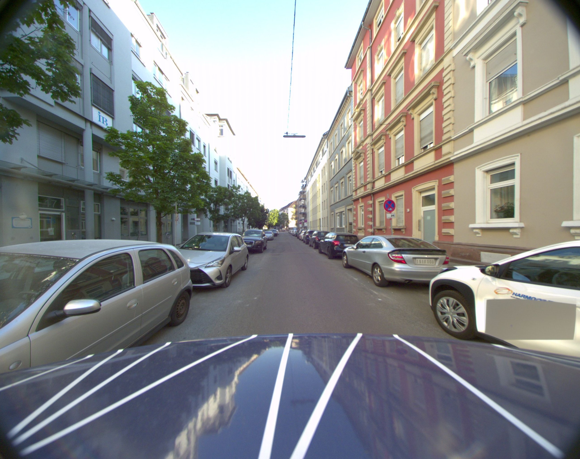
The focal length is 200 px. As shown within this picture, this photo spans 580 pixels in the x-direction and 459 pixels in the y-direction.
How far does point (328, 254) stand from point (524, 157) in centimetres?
770

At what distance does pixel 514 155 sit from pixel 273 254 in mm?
11965

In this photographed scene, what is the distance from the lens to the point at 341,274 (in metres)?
7.69

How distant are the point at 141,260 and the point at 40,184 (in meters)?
9.87

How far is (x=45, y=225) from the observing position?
10.3 metres

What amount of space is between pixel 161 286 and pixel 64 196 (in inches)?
428

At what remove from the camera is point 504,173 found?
21.2ft

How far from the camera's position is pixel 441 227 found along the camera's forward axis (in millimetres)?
8766

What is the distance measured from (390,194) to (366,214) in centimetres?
358

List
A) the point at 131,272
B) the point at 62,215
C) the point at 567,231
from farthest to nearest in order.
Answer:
1. the point at 62,215
2. the point at 567,231
3. the point at 131,272

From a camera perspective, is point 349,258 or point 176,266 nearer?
point 176,266

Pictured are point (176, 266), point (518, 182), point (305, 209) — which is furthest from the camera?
point (305, 209)

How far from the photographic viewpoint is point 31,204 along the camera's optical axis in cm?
800

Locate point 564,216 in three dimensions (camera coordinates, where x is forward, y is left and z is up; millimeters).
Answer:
(4924, -6612, 375)

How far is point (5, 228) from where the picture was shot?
7.25 meters

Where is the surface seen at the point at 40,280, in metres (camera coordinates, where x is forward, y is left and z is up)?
(1.84, 2.26, -0.44)

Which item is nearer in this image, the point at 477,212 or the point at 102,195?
the point at 477,212

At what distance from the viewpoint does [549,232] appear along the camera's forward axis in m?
5.21

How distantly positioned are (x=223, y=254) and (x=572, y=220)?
872cm

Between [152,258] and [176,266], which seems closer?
[152,258]

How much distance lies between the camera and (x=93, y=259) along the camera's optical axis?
7.98ft

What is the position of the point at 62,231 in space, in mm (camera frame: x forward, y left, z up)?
(9249, 10360, 15)

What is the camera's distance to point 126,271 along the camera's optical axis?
248cm
